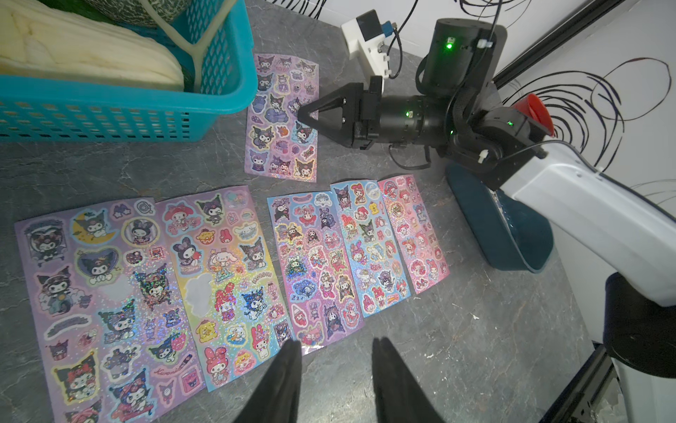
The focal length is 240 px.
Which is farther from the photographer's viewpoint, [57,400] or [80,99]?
[57,400]

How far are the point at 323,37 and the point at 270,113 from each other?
7.53 inches

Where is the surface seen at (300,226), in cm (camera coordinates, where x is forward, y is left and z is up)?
(28.7, 4.3, -1.4)

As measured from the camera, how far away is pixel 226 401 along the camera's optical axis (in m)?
0.212

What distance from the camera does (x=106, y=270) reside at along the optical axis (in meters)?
0.194

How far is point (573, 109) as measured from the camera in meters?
0.612

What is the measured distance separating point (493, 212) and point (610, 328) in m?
0.188

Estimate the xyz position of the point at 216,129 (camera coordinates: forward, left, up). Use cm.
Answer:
(27.2, 13.7, 9.1)

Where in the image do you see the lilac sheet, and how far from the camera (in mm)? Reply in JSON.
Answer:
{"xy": [278, 147], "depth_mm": 304}

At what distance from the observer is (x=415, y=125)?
283mm

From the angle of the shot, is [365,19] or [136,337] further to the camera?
[365,19]

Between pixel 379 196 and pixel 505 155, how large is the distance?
0.544ft

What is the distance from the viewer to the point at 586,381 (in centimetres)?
50.4

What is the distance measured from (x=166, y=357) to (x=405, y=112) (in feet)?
1.074

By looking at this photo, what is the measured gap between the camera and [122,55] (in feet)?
0.571

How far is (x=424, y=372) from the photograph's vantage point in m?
0.322

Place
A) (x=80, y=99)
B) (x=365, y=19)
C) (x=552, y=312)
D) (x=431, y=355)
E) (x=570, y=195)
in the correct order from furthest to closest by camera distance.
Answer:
(x=552, y=312) → (x=431, y=355) → (x=365, y=19) → (x=570, y=195) → (x=80, y=99)

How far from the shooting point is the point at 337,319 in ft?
0.913
